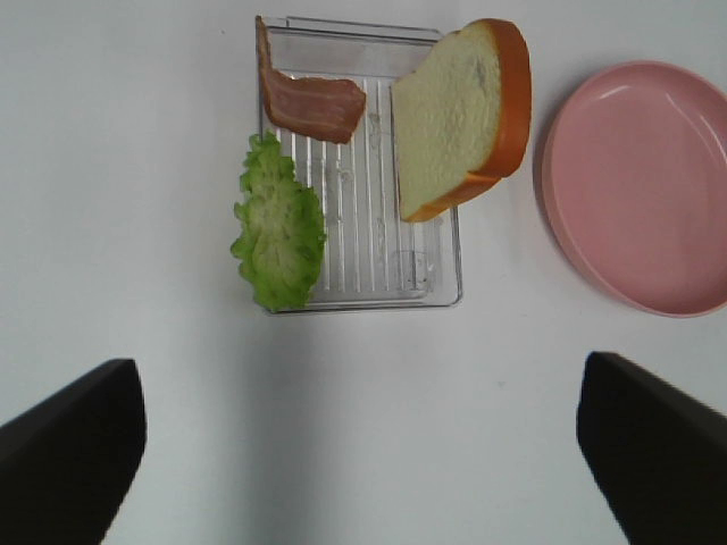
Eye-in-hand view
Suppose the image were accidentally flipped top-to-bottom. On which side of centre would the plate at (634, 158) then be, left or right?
right

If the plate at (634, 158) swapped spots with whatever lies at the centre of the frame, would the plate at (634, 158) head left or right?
left

